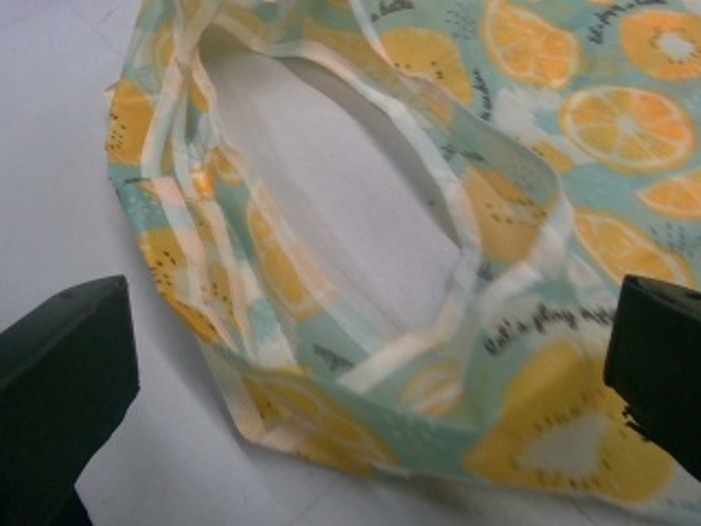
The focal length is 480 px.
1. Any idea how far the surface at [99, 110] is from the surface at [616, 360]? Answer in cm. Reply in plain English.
A string stretched from the surface at [99, 110] to the surface at [616, 360] would measure 23.4 cm.
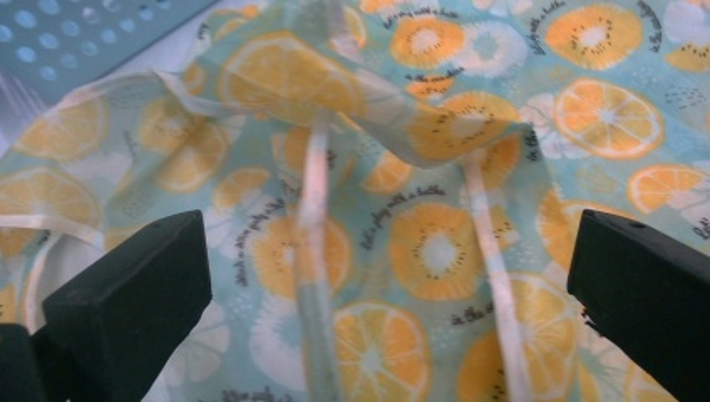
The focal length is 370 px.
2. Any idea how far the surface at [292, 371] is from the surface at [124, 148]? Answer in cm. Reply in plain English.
A string stretched from the surface at [292, 371] to the surface at [124, 148] would measure 16.1 cm.
